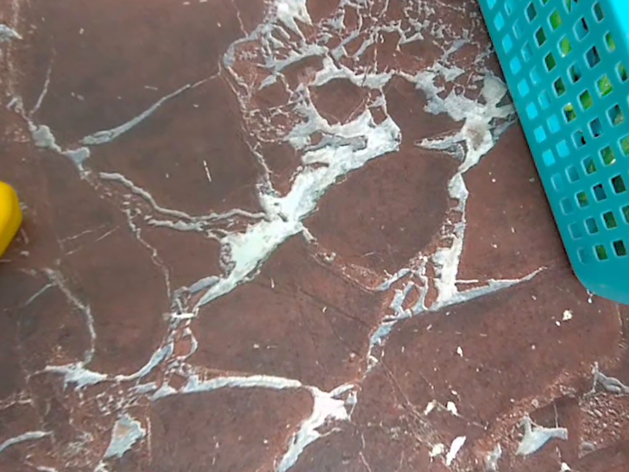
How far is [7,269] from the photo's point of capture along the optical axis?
0.211m

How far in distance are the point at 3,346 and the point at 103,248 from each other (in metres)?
0.044

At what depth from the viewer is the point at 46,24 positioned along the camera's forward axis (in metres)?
0.229

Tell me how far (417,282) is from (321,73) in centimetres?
9.5

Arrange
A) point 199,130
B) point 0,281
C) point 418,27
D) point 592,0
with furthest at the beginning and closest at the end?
1. point 418,27
2. point 199,130
3. point 0,281
4. point 592,0

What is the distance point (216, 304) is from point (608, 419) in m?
0.178

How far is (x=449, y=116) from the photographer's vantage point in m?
0.266

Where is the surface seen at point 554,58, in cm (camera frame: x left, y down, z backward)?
(-9.8, -6.8, -22.6)

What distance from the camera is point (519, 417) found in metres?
0.248

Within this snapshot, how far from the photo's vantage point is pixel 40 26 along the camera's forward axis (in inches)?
9.00

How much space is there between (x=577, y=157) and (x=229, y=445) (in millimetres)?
172

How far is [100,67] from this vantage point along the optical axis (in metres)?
0.231

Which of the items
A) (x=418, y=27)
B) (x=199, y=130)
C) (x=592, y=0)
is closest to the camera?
(x=592, y=0)

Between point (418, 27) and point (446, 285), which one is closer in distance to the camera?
point (446, 285)

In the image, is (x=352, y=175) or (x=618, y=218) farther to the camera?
(x=352, y=175)

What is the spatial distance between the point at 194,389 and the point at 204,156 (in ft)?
0.275

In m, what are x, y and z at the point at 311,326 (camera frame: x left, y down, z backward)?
(0.000, 0.033, -0.234)

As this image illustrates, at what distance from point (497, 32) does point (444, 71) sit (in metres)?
0.030

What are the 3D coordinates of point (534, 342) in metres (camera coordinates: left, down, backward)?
(-0.098, 0.043, -0.256)

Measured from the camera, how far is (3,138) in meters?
0.218

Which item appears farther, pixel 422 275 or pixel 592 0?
pixel 422 275

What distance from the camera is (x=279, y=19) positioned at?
254 mm

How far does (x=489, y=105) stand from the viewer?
27.2 centimetres
